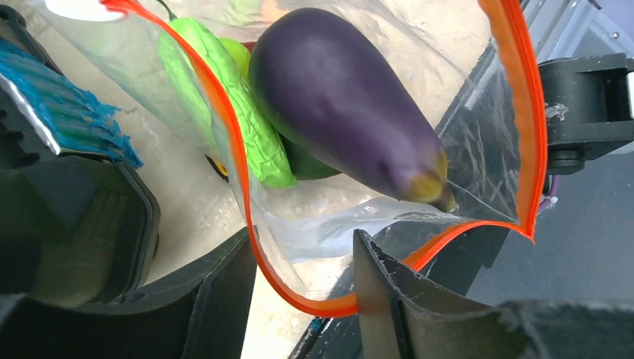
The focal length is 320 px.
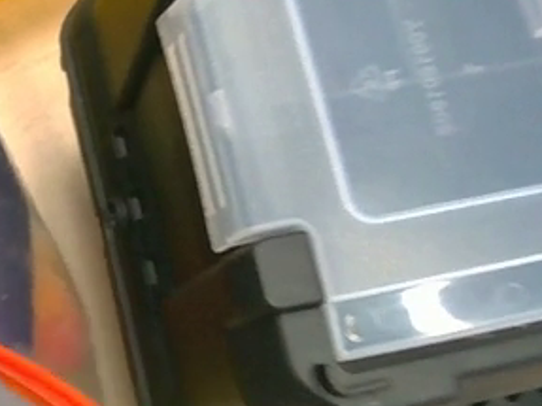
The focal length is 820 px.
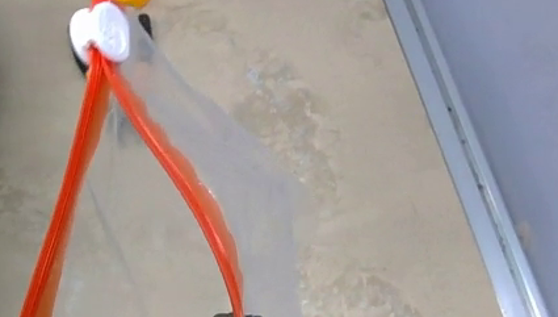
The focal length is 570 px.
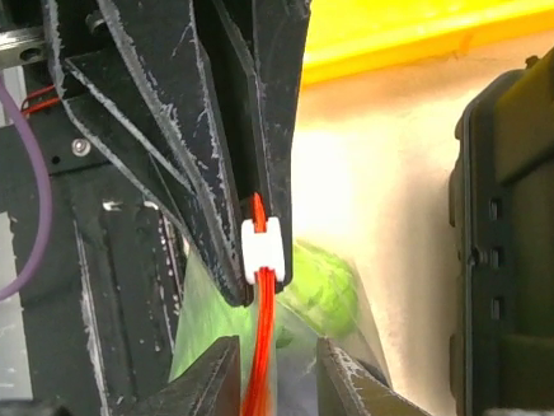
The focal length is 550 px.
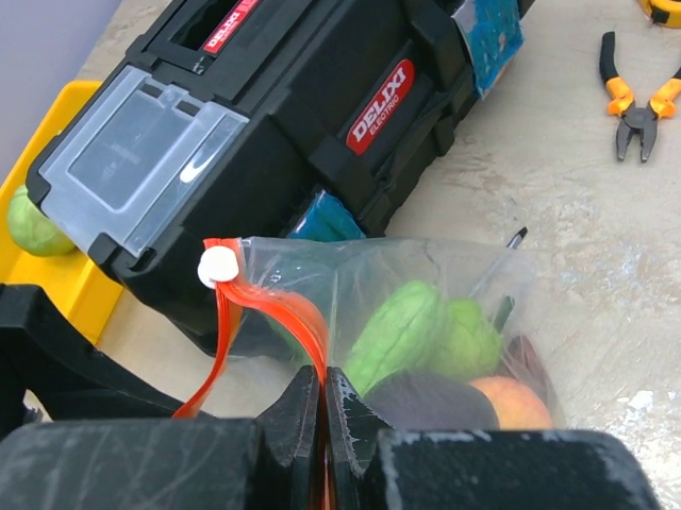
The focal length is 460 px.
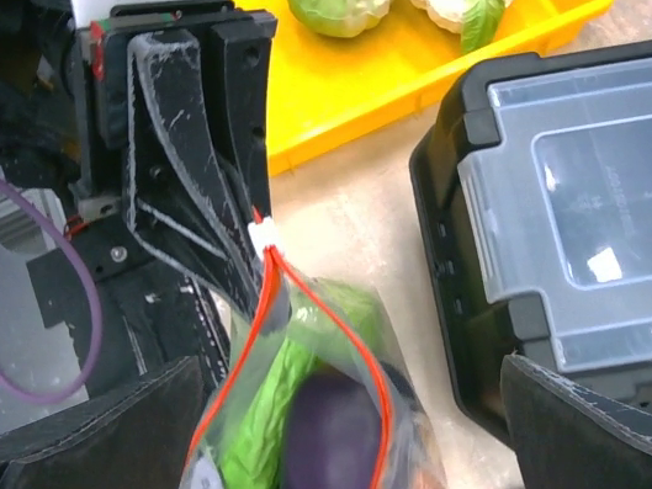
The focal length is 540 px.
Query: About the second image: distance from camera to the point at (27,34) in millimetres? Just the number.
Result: 432
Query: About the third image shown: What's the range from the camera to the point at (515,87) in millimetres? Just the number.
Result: 532
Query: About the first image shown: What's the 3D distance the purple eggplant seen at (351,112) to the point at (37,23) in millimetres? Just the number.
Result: 318
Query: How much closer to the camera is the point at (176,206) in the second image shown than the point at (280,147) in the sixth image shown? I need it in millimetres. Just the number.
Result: 166
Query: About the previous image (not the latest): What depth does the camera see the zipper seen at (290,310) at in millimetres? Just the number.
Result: 142
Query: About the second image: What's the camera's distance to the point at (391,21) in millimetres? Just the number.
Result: 244
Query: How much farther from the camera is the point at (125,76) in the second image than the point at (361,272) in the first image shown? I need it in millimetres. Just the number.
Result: 163
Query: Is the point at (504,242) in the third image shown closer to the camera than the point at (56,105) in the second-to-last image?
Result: yes
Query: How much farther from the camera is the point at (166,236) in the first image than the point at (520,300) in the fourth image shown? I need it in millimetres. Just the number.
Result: 50
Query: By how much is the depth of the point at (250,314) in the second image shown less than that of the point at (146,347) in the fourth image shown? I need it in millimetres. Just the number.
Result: 168
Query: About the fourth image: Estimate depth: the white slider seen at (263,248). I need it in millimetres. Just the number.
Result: 140
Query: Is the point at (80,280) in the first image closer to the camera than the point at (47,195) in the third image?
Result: yes
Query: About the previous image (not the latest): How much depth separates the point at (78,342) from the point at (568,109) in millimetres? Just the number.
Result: 240
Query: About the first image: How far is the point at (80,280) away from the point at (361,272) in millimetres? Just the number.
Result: 122
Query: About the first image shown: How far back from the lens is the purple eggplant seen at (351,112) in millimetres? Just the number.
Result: 162
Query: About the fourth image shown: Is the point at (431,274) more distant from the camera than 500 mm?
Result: no
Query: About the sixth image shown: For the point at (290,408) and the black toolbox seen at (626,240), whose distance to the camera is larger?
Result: point at (290,408)
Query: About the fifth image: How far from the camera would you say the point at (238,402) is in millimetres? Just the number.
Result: 422
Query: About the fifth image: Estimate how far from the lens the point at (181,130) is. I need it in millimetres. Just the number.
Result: 285
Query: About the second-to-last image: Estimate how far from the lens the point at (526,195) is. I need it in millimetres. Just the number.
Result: 410
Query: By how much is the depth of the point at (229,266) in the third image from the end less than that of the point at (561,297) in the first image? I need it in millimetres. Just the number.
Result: 231
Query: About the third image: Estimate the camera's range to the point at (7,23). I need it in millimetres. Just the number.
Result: 549
